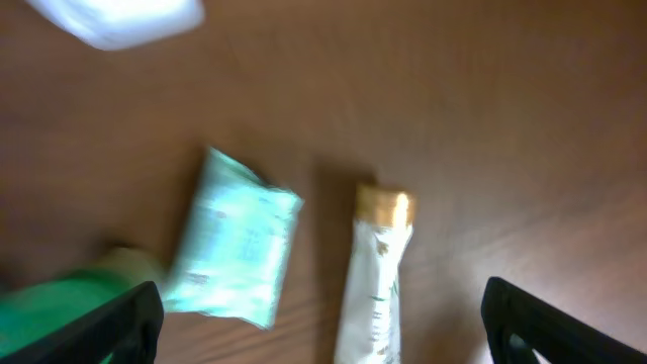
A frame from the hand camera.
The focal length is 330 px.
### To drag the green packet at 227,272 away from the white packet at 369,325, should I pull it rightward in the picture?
no

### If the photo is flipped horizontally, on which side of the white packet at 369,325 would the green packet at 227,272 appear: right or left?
right

